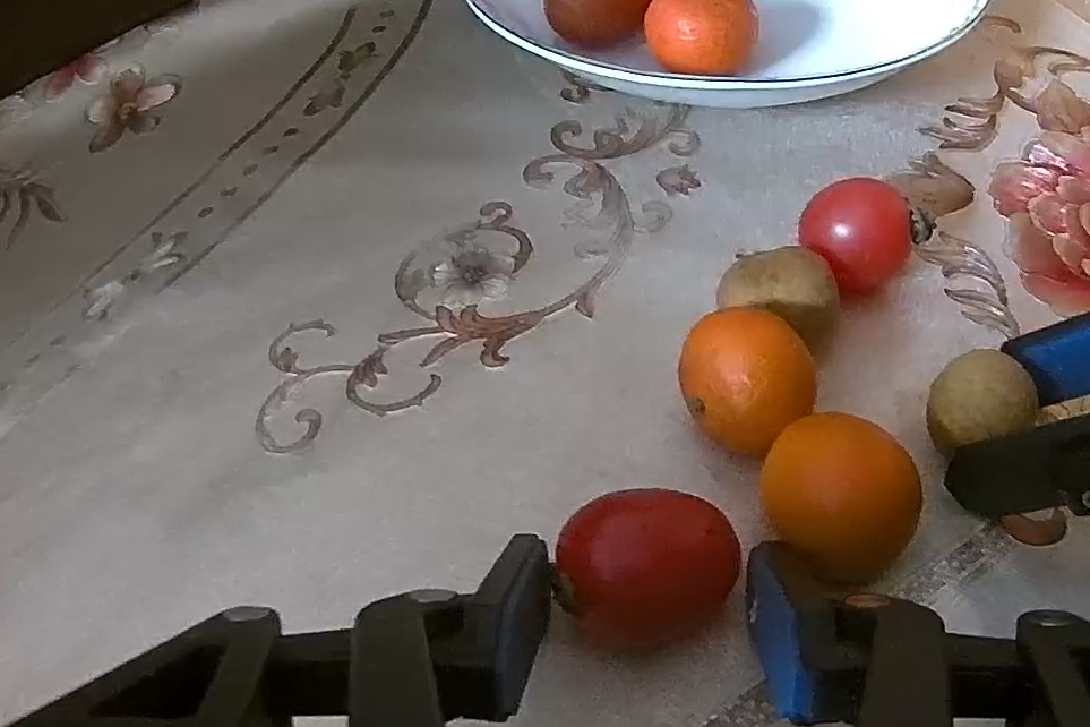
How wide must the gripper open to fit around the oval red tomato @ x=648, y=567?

about 3 centimeters

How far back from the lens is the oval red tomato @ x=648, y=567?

about 14 centimeters

